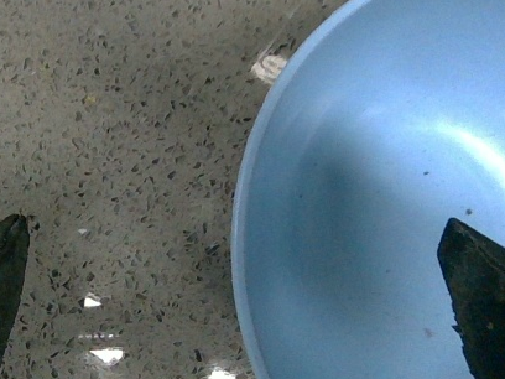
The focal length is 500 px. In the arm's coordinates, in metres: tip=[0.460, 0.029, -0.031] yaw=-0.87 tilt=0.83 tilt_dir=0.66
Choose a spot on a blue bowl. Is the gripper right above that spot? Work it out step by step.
Blue bowl: at (423, 109)
Going straight down, the gripper lands at: (232, 234)
Error right in the image ~ 0.066 m
Error up in the image ~ 0.045 m
Image right, in the arm's axes = (cos(yaw), sin(yaw)) = (cos(-0.87), sin(-0.87)) = (0.645, -0.764)
Image up, in the arm's axes = (-sin(yaw), cos(yaw)) = (0.764, 0.645)
Move = error right * image right + error up * image up = 0.066 * (0.645, -0.764) + 0.045 * (0.764, 0.645) = (0.077, -0.021) m
New position = tip + move = (0.460, 0.029) + (0.077, -0.021) = (0.537, 0.008) m
Length of the move = sqrt(0.077**2 + (-0.021)**2) = 0.080 m
Lined up (within 0.02 m)? 0.080 >= 0.02, so no
